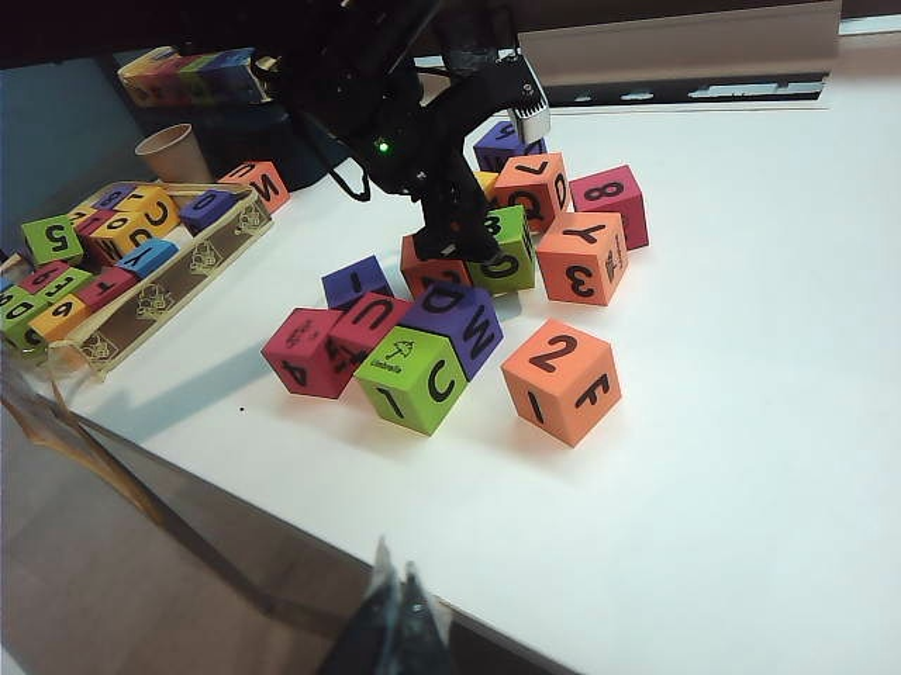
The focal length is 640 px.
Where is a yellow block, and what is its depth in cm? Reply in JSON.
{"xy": [61, 317], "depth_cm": 64.7}
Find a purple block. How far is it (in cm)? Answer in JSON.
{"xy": [452, 310], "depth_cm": 46.1}
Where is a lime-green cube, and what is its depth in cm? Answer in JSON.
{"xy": [411, 378], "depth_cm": 42.3}
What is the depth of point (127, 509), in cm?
157.9
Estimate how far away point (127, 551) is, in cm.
148.0
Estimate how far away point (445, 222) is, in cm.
42.3
